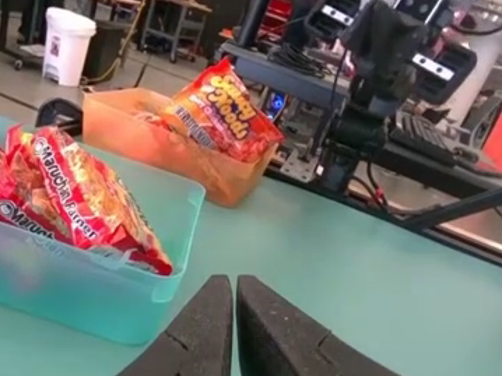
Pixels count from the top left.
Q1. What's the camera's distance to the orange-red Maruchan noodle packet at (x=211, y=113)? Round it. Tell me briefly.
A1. Depth: 22 inches.

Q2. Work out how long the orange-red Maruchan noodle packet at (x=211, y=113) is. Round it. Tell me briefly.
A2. 5 inches end to end.

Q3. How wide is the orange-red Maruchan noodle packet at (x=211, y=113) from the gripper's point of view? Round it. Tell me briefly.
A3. I'd estimate 4 inches.

